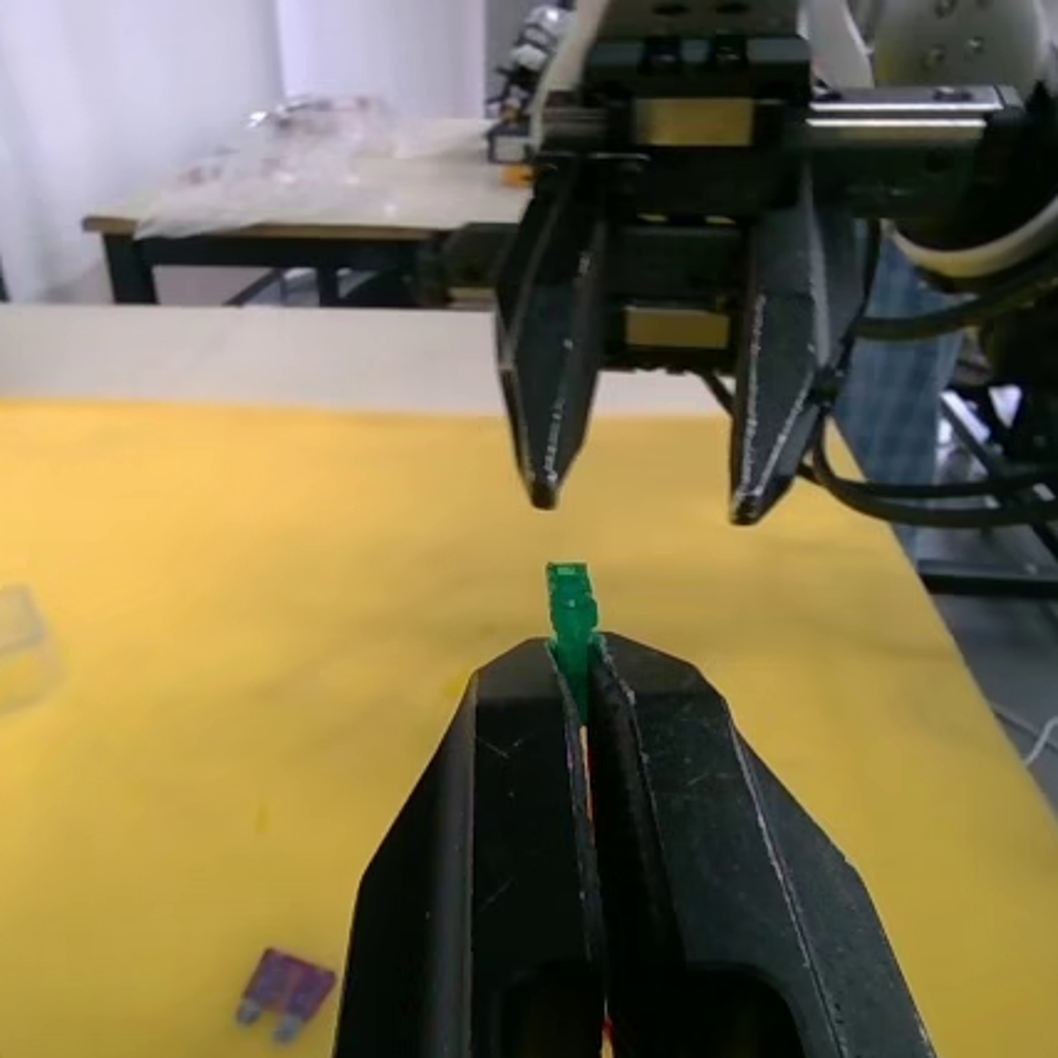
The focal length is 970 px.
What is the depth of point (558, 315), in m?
0.157
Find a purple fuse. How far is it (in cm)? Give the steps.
Position in the image: (278, 984)
Opposite edges: (273, 1019), (304, 957)
Span in pixels = sqrt((304 - 273)^2 + (1019 - 957)^2) = 69 px
Real span ≈ 1.5 cm
Depth = focal length * real span / span in pixels = 970 * 1.5 / 69 = 21.1 cm
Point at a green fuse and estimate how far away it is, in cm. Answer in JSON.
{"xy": [571, 605], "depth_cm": 10.0}
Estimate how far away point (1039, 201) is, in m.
0.281
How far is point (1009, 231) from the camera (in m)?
0.289
